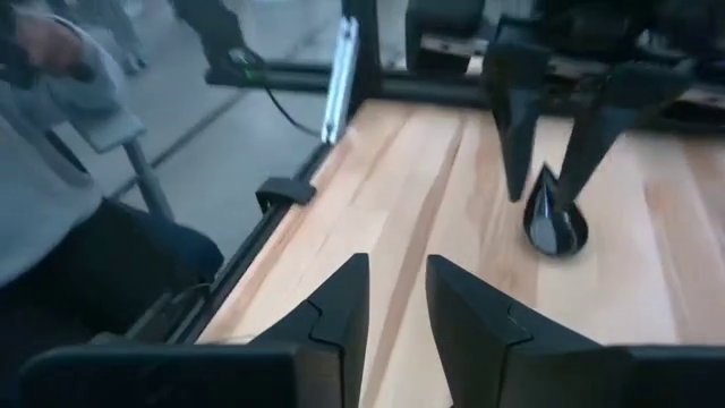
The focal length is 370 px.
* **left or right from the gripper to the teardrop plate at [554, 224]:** right
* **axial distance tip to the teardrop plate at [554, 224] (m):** 0.191
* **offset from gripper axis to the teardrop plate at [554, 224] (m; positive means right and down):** [0.152, 0.069]
